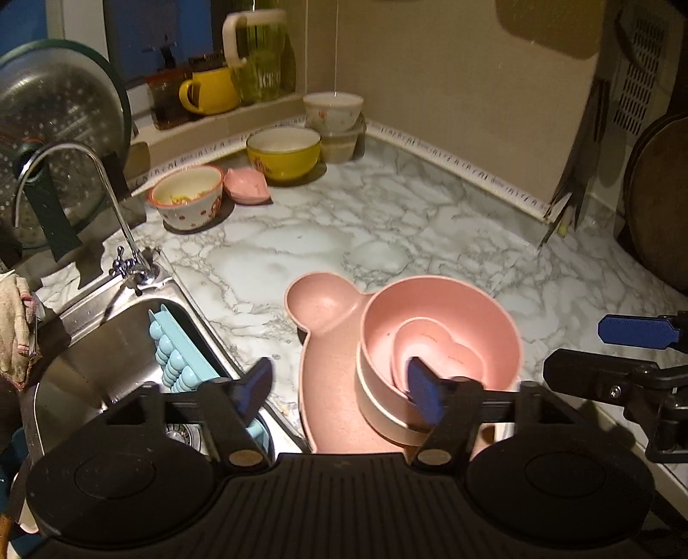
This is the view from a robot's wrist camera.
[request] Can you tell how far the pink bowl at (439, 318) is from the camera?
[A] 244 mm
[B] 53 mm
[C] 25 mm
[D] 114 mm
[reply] [A]
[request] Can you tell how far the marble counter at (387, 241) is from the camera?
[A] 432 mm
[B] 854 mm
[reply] [A]
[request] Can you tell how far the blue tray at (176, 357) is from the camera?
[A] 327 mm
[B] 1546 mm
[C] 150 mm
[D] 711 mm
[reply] [A]
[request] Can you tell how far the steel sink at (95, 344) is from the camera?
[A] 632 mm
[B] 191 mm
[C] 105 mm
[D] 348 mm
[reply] [D]
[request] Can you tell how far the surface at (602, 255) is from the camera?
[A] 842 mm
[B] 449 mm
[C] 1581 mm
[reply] [B]
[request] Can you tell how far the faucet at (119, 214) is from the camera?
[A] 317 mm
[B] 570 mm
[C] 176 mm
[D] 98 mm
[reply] [A]
